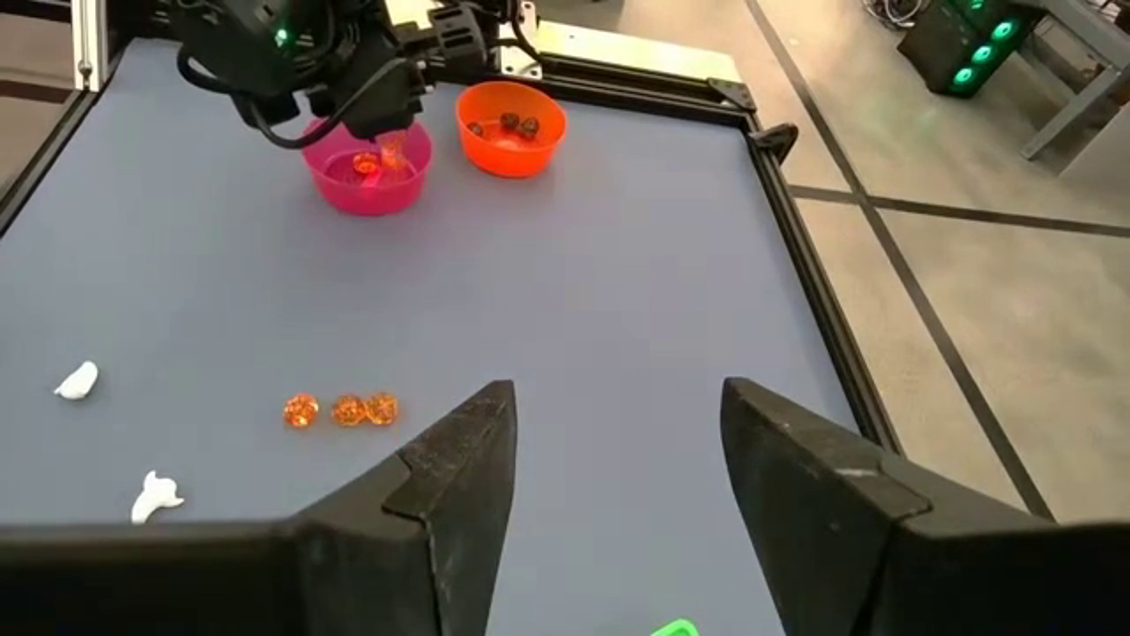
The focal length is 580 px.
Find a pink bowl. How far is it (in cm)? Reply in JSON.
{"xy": [375, 195], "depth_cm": 51.9}
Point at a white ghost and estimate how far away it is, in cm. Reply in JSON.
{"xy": [159, 488], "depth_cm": 36.0}
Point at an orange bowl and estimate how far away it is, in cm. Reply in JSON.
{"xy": [512, 156], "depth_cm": 58.4}
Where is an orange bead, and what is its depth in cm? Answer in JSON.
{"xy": [301, 412], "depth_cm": 40.4}
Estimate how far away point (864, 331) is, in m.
1.80
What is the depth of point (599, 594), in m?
0.39
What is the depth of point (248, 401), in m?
0.41
